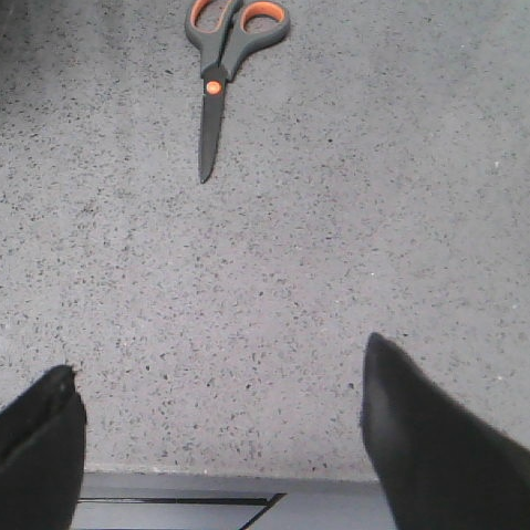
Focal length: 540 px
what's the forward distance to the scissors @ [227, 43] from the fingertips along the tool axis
It's 34.1 cm.
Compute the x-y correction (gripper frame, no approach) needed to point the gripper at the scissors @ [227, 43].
Go 0.3 cm to the right and 7.3 cm up.
